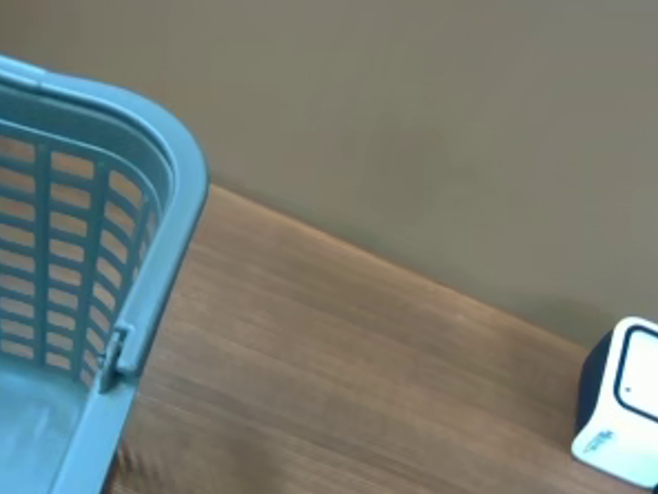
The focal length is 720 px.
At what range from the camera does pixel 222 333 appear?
0.65 metres

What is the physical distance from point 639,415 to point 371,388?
0.23m

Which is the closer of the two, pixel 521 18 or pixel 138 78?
pixel 521 18

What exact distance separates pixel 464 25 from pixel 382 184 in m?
0.18

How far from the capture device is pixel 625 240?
26.88 inches

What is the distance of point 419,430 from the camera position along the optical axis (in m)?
0.63

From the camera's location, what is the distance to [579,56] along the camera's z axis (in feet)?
1.95

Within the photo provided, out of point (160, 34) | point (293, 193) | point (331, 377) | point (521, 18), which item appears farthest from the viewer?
point (293, 193)

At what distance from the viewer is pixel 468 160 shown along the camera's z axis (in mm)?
680

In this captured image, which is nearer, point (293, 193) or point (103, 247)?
point (103, 247)

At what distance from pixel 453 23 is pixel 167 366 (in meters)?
0.37

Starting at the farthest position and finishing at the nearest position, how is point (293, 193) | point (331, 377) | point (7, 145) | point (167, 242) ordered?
point (293, 193) > point (331, 377) > point (7, 145) > point (167, 242)

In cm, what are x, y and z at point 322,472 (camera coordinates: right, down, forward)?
(-0.6, 18.4, 57.8)

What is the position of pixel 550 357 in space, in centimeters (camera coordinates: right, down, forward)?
(22.1, 11.2, 73.1)

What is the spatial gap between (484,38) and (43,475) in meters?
0.48

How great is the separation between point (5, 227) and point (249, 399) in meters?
0.25

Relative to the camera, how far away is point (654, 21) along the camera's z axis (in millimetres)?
560

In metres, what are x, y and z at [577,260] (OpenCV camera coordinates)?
(0.239, 0.014, 0.711)

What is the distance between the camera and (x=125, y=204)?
409 mm

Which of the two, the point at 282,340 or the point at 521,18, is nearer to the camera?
the point at 521,18

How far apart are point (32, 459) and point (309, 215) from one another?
0.39m

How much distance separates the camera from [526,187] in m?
0.68

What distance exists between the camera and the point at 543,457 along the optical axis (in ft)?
2.12
